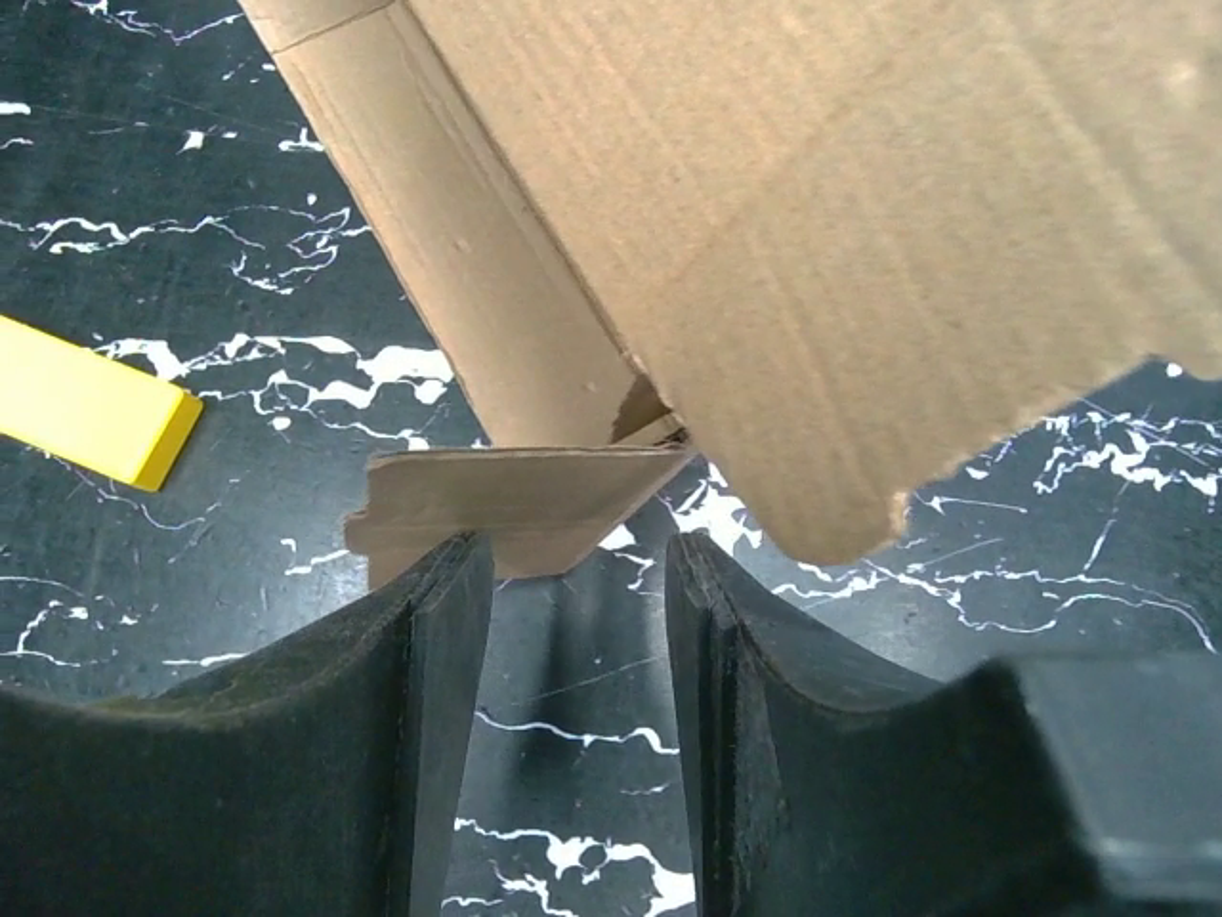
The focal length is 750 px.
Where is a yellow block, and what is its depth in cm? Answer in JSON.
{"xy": [104, 415], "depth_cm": 20.0}
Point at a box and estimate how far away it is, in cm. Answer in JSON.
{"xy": [829, 239], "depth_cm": 9.2}
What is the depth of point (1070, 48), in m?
0.07
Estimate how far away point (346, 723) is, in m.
0.08
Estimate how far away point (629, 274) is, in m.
0.12
